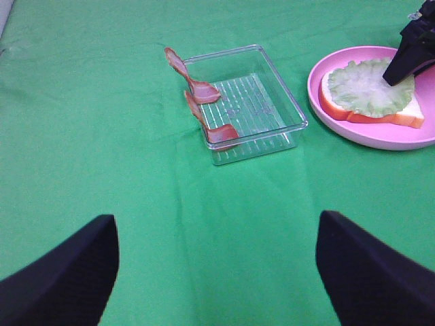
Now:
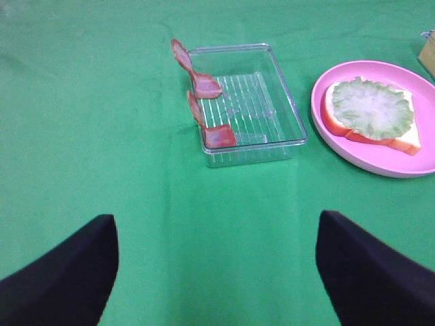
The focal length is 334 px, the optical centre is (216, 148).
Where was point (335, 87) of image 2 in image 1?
[330, 74]
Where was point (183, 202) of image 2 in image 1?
[195, 200]
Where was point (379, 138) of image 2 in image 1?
[381, 114]
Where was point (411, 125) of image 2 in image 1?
[411, 97]
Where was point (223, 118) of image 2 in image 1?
[225, 119]
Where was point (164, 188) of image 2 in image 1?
[175, 190]
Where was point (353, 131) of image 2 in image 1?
[354, 112]
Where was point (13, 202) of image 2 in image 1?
[31, 221]
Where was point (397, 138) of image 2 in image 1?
[398, 113]
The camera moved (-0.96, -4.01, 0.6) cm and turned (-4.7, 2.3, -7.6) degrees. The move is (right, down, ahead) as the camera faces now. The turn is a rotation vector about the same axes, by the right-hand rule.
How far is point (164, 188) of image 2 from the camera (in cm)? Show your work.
Same point in image 1: (175, 190)
Lens distortion: small
With the camera's turn undone = (175, 190) rotated by (4.7, -2.3, 7.6) degrees = (158, 156)
Parallax in y = 156 - 188 = -32 px
Pixels from centre = 156 - 148 = 8 px
Depth = (focal length · move down - pixels from centre · move ahead) / parallax = (334 · (-4.01) - 8 · 0.6) / (-32) = (-1339.34 - 4.8) / (-32) = -1344.14 / (-32) = 42.0 cm
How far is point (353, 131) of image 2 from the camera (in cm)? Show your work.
Same point in image 1: (354, 112)
Lens distortion: small
With the camera's turn undone = (354, 112) rotated by (4.7, -2.3, 7.6) degrees = (345, 103)
Parallax in y = 103 - 131 = -28 px
Pixels from centre = 103 - 148 = -45 px
Depth = (focal length · move down - pixels from centre · move ahead) / parallax = (334 · (-4.01) - (-45) · 0.6) / (-28) = (-1339.34 - (-27)) / (-28) = -1312.34 / (-28) = 46.9 cm
